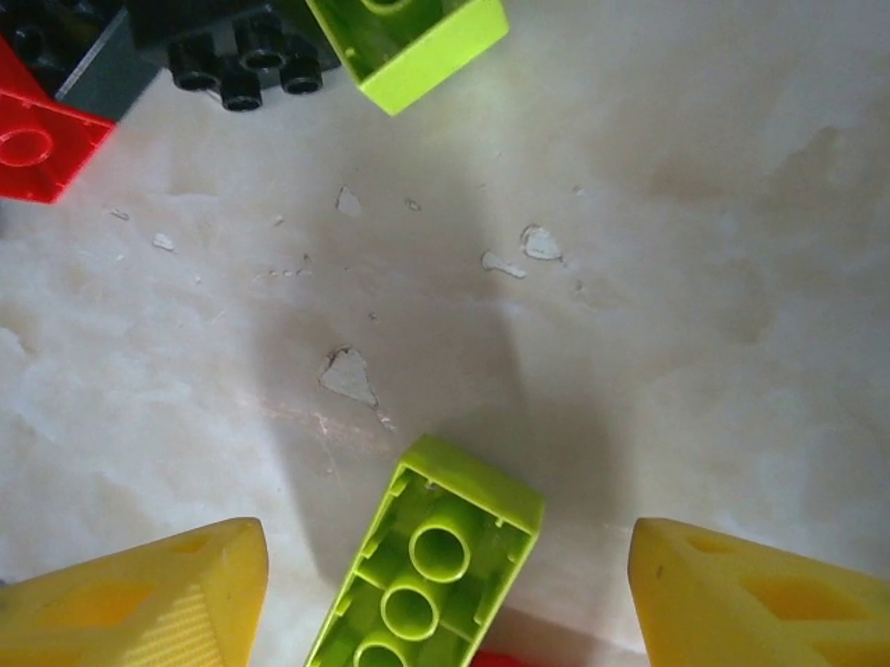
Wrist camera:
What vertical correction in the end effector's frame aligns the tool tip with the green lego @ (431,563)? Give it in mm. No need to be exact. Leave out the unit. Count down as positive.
22
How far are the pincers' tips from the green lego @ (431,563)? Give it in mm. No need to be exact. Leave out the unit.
27
